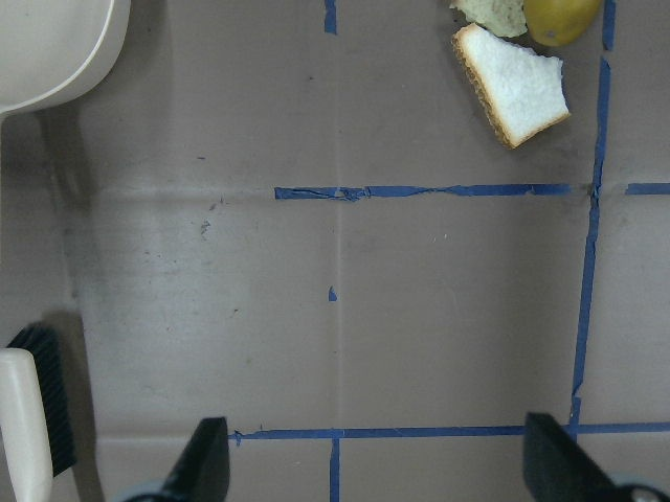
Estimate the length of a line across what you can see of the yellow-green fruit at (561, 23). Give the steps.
True size ≈ 4.6 cm
Endpoints: (527, 23), (590, 23)
Size in the image = 590 − 527 = 63 px
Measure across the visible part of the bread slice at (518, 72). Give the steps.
True size ≈ 6.4 cm
Endpoints: (477, 93), (549, 57)
Size in the image = √((549 − 477)² + (93 − 57)²) = 80 px
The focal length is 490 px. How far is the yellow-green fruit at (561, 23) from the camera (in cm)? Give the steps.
Distance from the camera = focal length × true size / size in the image = 490 × 4.6 / 63 = 35.8 cm
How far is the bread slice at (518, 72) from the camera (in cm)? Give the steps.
Distance from the camera = focal length × true size / size in the image = 490 × 6.4 / 80 = 39.2 cm
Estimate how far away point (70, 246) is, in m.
0.449
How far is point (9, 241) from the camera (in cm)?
44.7
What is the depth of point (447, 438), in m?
0.487
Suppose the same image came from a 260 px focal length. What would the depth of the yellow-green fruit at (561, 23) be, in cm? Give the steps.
Distance from the camera = focal length × true size / size in the image = 260 × 4.6 / 63 = 19.0 cm
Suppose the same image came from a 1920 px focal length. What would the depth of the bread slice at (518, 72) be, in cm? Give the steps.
Distance from the camera = focal length × true size / size in the image = 1920 × 6.4 / 80 = 153.6 cm
